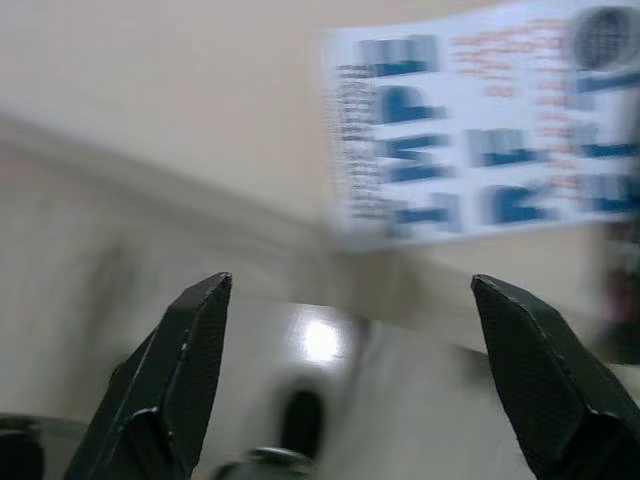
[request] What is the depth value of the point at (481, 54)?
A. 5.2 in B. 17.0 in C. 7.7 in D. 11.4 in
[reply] C.
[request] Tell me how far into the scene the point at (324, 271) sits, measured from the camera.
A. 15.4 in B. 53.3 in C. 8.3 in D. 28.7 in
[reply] C.
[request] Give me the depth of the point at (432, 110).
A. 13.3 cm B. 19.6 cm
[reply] B.
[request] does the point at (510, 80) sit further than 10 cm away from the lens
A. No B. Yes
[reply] B.
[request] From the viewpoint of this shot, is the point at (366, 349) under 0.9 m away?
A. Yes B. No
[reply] A.
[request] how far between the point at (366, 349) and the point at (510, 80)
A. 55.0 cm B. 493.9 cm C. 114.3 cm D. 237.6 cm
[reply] A.
